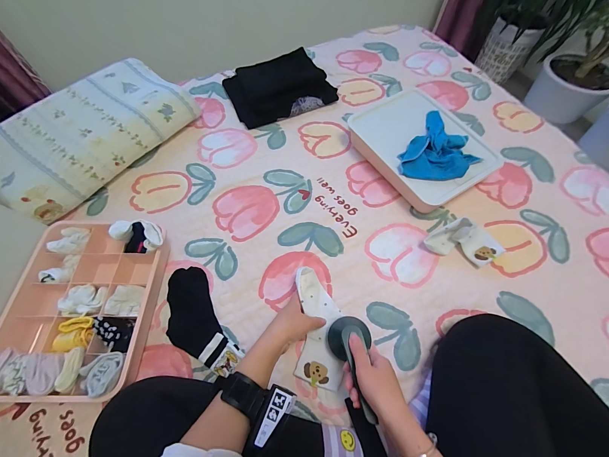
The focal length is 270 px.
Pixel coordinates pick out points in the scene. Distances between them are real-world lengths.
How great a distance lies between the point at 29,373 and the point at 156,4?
2291 millimetres

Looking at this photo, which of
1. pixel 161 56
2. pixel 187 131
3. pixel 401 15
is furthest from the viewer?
pixel 161 56

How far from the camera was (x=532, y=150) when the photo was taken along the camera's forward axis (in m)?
0.678

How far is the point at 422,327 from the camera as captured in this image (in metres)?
0.498

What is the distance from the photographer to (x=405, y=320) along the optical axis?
50.6 cm

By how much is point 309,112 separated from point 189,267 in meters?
0.524

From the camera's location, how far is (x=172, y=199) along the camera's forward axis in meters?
0.645

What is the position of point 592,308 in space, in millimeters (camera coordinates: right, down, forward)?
(549, 152, 515)

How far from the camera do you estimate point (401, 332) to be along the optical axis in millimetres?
497

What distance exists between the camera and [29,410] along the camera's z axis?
0.434 meters

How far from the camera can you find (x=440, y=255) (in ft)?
1.866

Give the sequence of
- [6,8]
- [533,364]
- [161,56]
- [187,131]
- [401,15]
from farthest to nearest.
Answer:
[161,56]
[401,15]
[6,8]
[187,131]
[533,364]

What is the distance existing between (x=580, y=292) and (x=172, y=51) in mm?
2611

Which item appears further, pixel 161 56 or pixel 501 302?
pixel 161 56

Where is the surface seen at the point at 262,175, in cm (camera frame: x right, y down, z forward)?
(-10.4, -13.4, 67.8)

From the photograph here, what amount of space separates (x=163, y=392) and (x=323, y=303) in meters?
0.286

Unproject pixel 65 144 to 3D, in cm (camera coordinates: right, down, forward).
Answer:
(-53.9, -18.8, 61.0)

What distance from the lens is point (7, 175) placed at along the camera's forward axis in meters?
0.568

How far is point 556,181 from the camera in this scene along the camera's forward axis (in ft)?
2.131

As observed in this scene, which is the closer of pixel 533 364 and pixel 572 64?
pixel 533 364

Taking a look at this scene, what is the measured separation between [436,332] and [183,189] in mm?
626

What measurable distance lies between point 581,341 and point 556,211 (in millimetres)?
277

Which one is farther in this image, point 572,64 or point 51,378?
point 572,64
